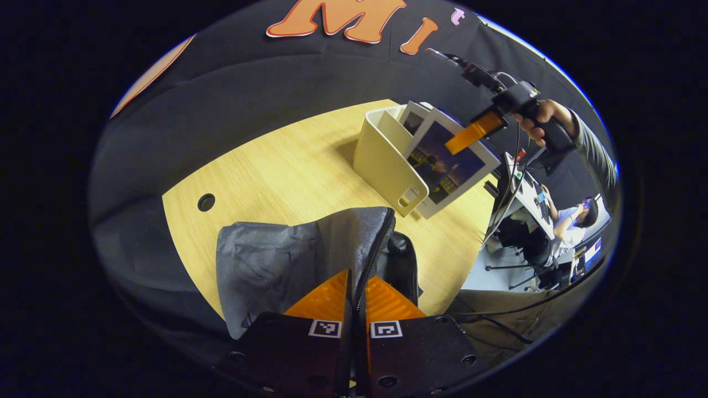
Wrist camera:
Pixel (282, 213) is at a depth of 39 cm.
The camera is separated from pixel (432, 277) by 38 cm.
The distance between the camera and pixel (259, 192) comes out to 41 cm.
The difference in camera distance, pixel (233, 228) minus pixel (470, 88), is -37 cm.
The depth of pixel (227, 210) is 36 cm.
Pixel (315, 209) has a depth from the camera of 41 cm.
